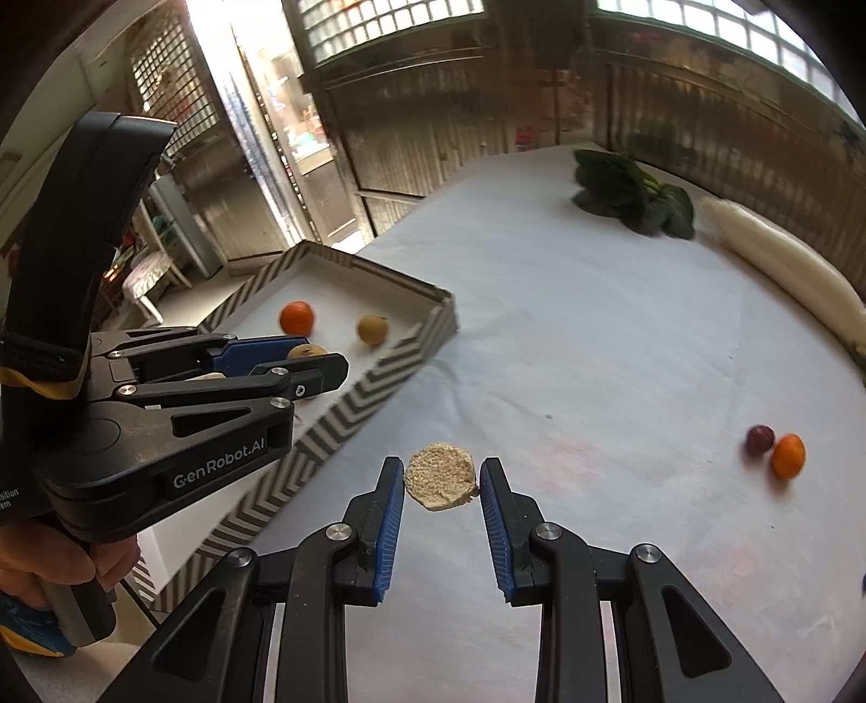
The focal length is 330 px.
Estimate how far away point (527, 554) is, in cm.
7.0
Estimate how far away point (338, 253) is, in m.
0.30
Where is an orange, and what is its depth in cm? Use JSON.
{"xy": [296, 318], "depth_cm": 26.6}
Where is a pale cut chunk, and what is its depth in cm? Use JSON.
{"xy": [440, 474], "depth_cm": 11.4}
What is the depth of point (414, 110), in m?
0.63
